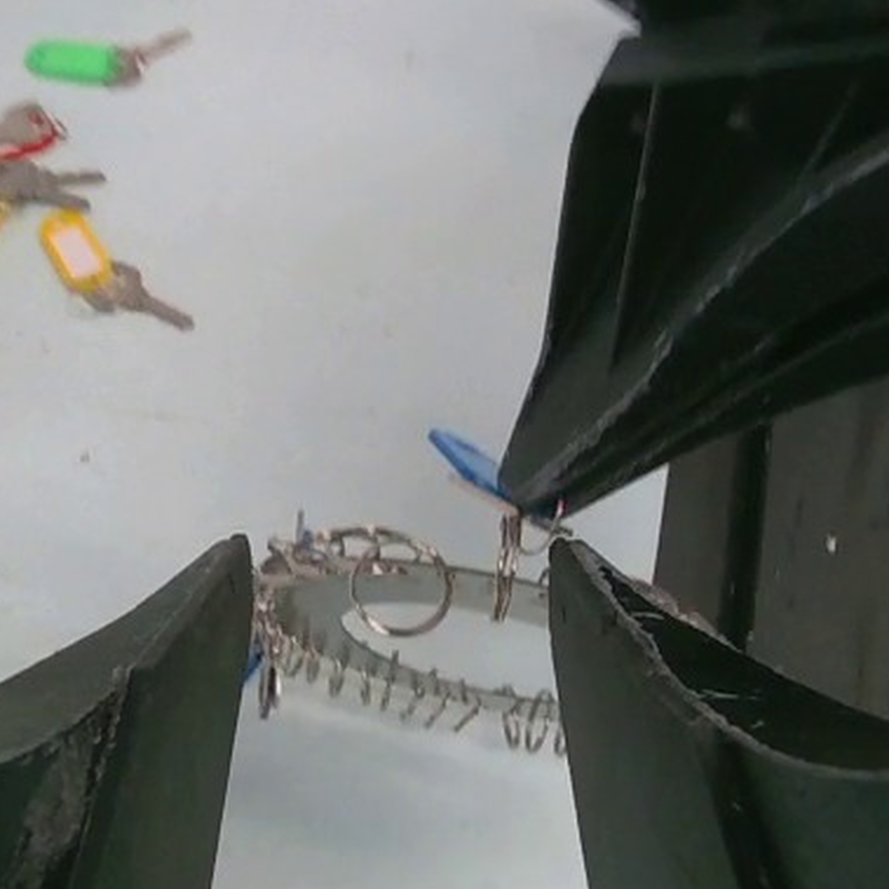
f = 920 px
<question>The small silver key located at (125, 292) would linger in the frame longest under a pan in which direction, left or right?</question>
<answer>Left</answer>
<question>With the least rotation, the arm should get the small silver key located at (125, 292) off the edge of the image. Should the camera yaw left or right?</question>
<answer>Right</answer>
